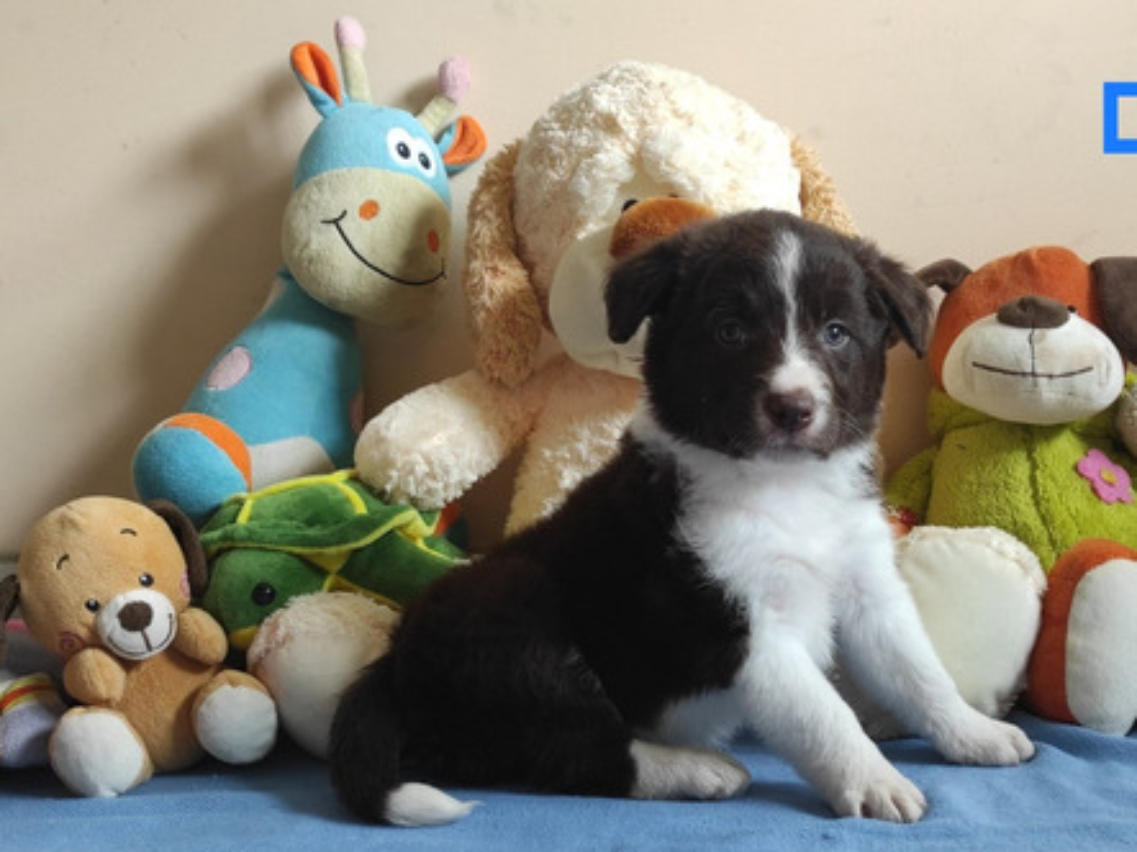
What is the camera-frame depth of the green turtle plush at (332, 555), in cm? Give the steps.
Edge pixels: (201, 598), (450, 526)
Physical size across the view ≈ 13.4 cm
Size in pixels = √((450 − 201)² + (598 − 526)²) = 259 px
Focal length ≈ 1180 px
Depth = focal length × physical size ÷ size in pixels = 1180 × 13.4 ÷ 259 = 61.1 cm
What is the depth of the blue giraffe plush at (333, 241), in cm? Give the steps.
Edge pixels: (359, 22), (171, 502)
Physical size across the view ≈ 30.2 cm
Size in pixels = √((359 − 171)² + (502 − 22)²) = 516 px
Depth = focal length × physical size ÷ size in pixels = 1180 × 30.2 ÷ 516 = 69.1 cm
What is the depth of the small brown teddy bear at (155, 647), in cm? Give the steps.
Edge pixels: (73, 501), (176, 770)
Physical size across the view ≈ 13.5 cm
Size in pixels = √((176 − 73)² + (770 − 501)²) = 288 px
Depth = focal length × physical size ÷ size in pixels = 1180 × 13.5 ÷ 288 = 55.3 cm
